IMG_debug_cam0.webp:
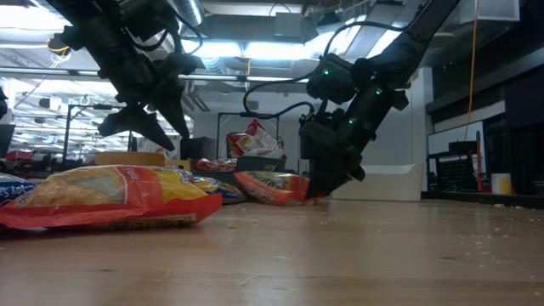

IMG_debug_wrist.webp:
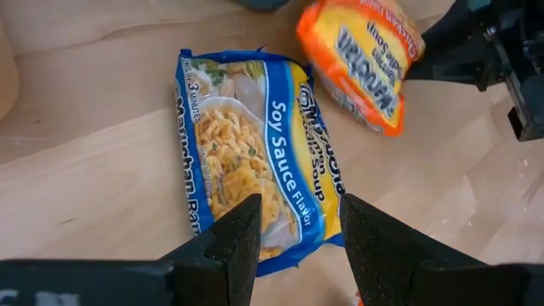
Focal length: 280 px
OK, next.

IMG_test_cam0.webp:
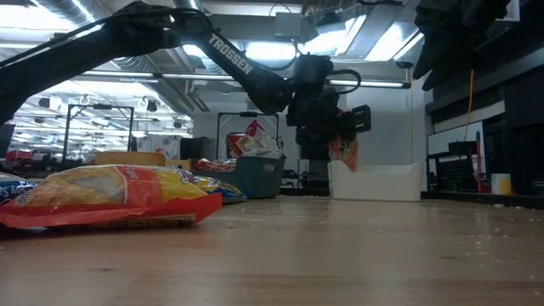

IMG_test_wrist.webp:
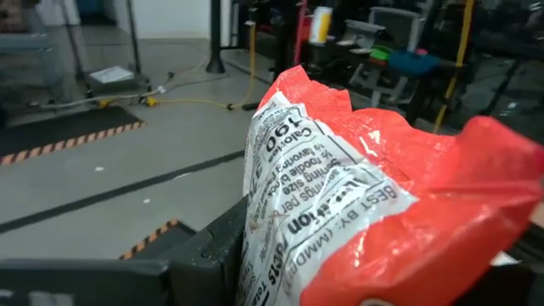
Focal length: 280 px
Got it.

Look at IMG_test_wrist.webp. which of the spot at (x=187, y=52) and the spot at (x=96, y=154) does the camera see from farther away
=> the spot at (x=187, y=52)
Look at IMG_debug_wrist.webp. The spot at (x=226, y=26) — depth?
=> 19.8 cm
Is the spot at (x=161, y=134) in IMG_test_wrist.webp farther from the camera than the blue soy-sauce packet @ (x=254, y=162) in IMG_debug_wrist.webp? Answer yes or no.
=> yes
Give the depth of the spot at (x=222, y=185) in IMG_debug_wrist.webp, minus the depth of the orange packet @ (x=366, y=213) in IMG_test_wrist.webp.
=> 8.9 cm
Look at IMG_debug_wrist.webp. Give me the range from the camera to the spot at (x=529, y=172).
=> 41.6 cm
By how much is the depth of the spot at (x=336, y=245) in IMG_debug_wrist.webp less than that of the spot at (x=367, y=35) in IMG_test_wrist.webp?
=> 150.5 cm
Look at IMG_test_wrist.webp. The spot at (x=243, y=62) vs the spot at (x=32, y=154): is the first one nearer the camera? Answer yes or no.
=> no
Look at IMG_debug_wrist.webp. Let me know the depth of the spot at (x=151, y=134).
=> 16.7 cm
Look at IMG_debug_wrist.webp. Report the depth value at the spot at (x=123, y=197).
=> 15.7 cm
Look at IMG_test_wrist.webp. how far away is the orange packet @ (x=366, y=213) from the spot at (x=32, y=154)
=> 220.5 cm
